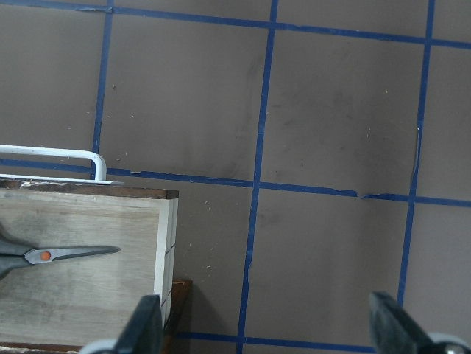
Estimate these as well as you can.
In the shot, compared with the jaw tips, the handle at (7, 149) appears higher.
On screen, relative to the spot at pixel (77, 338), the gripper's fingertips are higher.
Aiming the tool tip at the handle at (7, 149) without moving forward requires 26.0 cm left and 6.7 cm up.
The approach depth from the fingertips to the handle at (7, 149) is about 21.0 cm.
